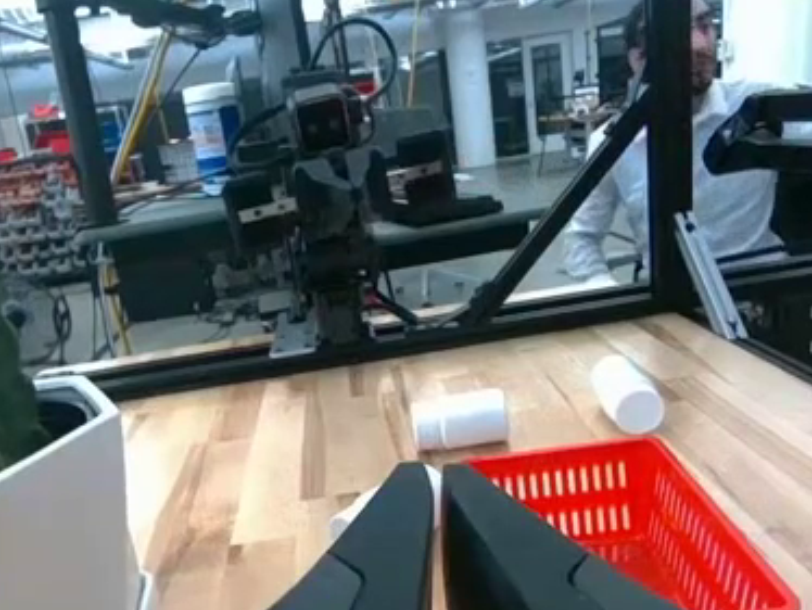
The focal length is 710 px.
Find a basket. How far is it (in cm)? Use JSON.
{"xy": [613, 493], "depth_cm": 40.0}
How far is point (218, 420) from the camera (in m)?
0.688
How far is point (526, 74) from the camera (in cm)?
341.3
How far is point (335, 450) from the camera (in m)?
0.587
